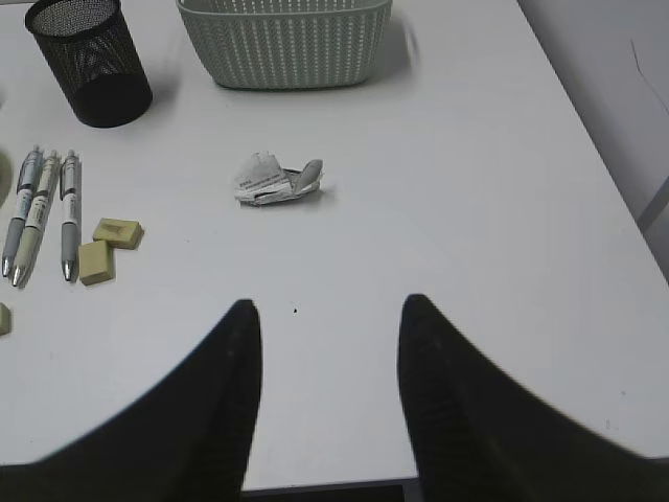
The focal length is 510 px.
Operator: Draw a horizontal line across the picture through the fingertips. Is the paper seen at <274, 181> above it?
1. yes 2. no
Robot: 1
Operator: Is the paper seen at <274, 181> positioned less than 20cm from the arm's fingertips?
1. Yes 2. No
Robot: 2
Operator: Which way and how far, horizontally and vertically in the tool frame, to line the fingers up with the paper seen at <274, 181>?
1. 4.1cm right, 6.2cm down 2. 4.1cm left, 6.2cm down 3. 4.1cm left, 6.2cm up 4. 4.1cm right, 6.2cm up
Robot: 2
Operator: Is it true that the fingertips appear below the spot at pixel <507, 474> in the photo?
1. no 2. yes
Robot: 1
